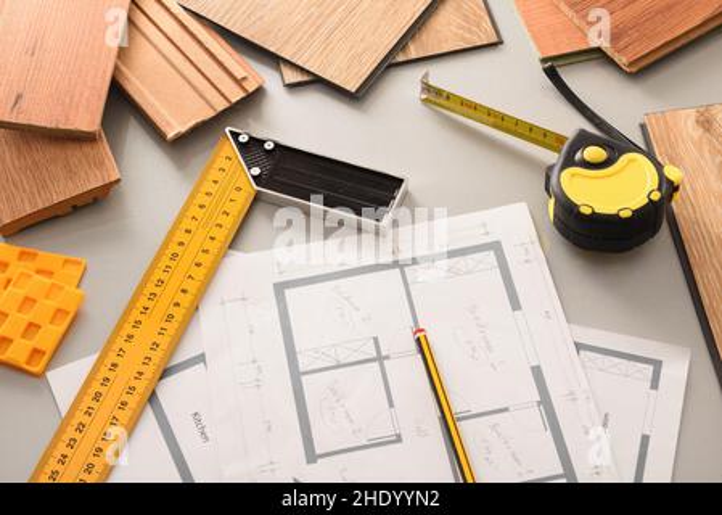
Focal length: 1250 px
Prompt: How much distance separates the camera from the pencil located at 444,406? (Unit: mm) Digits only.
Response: 689

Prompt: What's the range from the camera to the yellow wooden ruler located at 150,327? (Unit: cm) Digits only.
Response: 72.1

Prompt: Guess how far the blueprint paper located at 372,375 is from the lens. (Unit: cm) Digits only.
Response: 70.8

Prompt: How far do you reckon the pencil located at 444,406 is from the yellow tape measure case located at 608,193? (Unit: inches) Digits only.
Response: 6.0

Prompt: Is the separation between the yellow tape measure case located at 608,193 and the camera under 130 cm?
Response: Yes.

